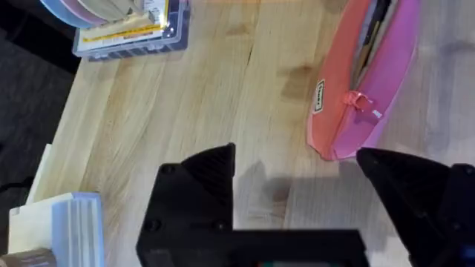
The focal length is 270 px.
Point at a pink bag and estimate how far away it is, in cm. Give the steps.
Position in the image: (350, 112)
Edge pixels: (325, 61), (398, 89)
Span in pixels = √((398 − 325)² + (89 − 61)²) = 78 px
Actual span ≈ 7.9 cm
Distance from the camera = focal length × actual span ÷ span in pixels = 270 × 7.9 ÷ 78 = 27.3 cm
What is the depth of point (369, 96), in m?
0.253
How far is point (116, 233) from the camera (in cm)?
38.8
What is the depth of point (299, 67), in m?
0.370
